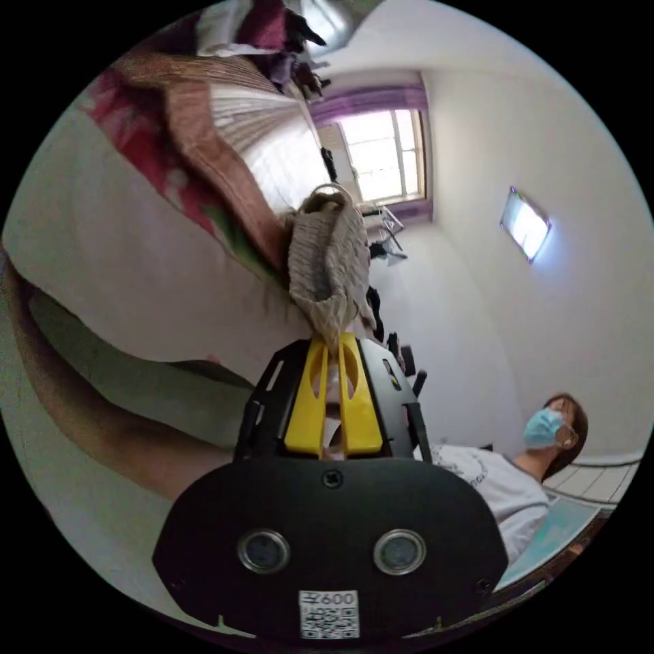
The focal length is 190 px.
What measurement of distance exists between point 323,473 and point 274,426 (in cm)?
2.8

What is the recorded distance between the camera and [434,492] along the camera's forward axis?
4.0 centimetres

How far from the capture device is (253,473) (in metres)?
0.046

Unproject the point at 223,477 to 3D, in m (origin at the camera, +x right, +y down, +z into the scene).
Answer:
(-0.033, 0.044, 0.043)

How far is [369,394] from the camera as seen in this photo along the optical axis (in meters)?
0.081

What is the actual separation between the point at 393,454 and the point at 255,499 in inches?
1.86

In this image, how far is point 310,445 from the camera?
0.062 metres

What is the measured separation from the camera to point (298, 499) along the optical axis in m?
0.041

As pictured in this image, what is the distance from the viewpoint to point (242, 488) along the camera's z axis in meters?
0.041

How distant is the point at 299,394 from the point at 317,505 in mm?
47

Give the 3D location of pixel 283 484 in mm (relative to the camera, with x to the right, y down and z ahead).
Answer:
(-14, 43, 44)

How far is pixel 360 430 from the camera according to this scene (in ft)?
0.220

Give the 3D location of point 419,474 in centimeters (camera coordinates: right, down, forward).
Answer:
(2.7, 4.3, 4.5)

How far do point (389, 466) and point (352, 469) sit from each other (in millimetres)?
11

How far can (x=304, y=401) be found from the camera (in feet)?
0.254

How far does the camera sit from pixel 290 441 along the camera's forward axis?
0.206ft

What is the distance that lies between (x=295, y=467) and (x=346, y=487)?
1.6cm
